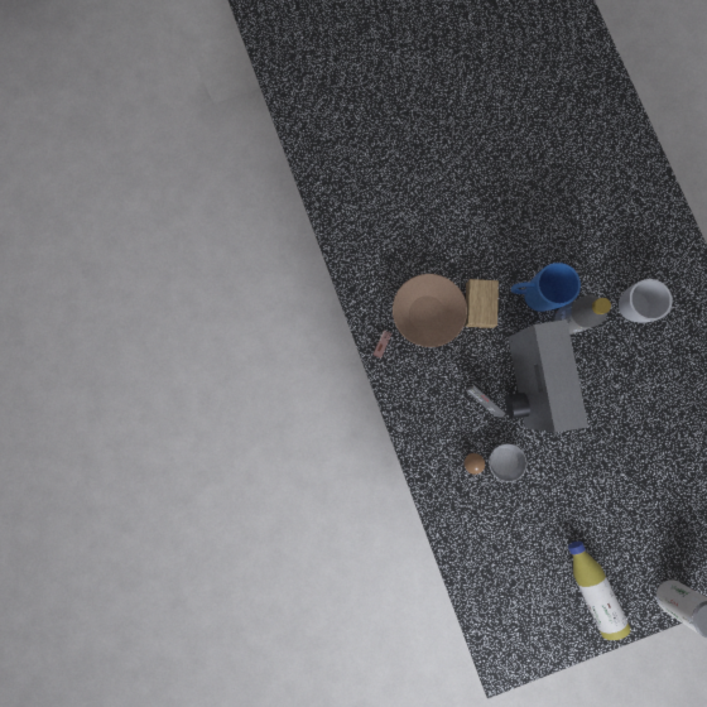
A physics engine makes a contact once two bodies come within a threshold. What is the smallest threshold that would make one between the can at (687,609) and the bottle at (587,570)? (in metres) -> 0.082
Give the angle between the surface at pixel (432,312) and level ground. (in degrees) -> 0
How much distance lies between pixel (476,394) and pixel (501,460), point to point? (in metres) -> 0.159
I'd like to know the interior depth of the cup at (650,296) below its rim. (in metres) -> 0.062
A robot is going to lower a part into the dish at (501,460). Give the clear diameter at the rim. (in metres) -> 0.074
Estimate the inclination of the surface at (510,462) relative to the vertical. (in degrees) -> 88
